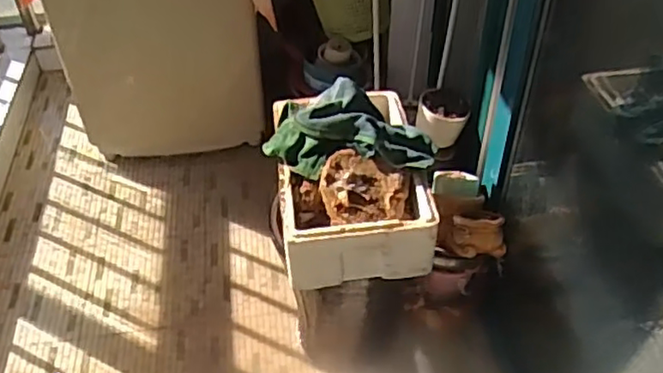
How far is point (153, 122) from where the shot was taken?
1.95 meters

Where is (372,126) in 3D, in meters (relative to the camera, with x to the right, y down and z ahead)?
(0.075, -0.110, 1.170)

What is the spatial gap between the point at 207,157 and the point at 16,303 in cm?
65.3

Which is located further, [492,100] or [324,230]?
[492,100]

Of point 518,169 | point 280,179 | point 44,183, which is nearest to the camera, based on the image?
point 280,179

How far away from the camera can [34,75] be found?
2.34 metres

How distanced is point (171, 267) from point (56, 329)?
11.96 inches

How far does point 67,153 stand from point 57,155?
1.63 inches

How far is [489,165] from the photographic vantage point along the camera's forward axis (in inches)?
55.91

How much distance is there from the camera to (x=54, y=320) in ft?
5.27

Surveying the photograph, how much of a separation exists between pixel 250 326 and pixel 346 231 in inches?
24.75

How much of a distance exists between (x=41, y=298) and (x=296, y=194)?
0.87m

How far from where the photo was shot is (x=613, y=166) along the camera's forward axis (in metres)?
1.30

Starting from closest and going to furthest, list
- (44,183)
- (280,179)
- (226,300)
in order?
1. (280,179)
2. (226,300)
3. (44,183)

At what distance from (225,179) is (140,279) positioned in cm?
41.6

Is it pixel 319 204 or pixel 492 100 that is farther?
pixel 492 100

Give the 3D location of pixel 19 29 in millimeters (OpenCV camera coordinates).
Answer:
(-1186, -597, 2461)

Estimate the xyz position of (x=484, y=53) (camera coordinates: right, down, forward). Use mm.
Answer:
(335, -291, 1398)

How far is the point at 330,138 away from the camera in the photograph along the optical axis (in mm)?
1172

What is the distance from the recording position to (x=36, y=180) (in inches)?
79.72

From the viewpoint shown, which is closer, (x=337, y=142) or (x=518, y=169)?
(x=337, y=142)

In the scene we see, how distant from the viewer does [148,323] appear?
156.8 cm

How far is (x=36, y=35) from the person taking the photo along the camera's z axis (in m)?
2.41
